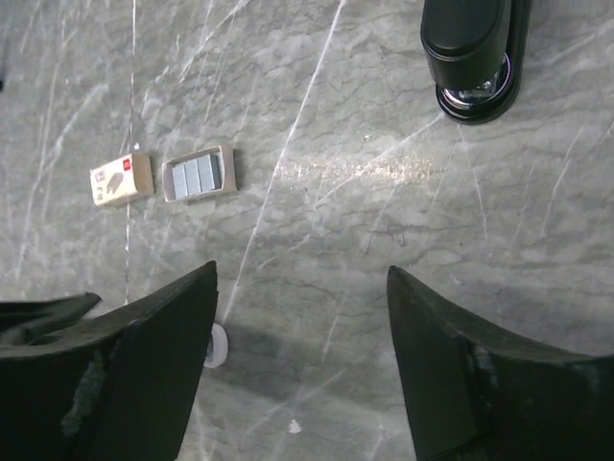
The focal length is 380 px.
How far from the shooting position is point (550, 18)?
6.52 inches

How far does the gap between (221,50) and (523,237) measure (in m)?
0.22

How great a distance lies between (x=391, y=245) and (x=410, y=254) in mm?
11

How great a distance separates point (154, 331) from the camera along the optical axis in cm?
9.4

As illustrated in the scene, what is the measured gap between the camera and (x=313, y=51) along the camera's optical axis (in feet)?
0.74

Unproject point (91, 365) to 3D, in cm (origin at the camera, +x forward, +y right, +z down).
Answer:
(6.8, -4.1, 2.5)

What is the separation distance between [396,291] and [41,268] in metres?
0.40

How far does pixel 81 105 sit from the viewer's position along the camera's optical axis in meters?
0.35

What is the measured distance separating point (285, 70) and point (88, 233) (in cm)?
24.1

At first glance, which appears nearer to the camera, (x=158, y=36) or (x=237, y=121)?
(x=237, y=121)

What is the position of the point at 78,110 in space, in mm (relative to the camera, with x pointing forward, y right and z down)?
(349, -221, -110)

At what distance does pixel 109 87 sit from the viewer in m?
0.33

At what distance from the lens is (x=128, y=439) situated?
8.2 cm

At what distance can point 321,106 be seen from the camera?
0.22 meters

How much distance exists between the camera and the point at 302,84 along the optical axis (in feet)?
0.75

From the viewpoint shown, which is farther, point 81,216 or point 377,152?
point 81,216

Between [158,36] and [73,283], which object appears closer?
[158,36]

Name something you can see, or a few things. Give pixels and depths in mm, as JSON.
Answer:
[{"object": "slim black bar-shaped stapler", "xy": [474, 46], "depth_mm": 127}, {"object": "small greyish tray", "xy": [200, 174], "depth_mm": 257}, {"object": "grey marble-patterned tabletop", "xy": [336, 192], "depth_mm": 219}]
